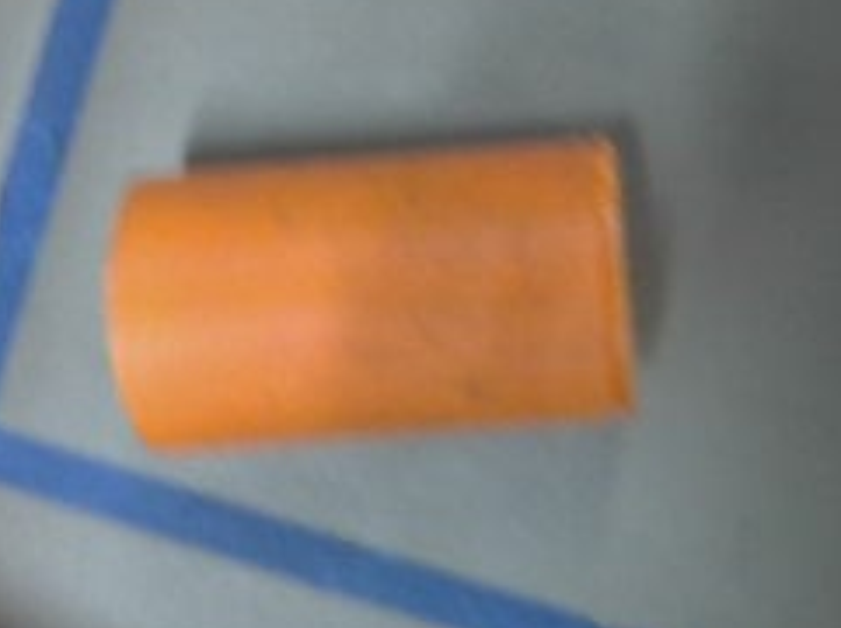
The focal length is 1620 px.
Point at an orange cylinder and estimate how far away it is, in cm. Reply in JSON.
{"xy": [403, 287], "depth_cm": 24.9}
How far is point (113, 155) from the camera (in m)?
0.292
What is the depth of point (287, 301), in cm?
24.9
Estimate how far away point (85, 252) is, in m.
0.293
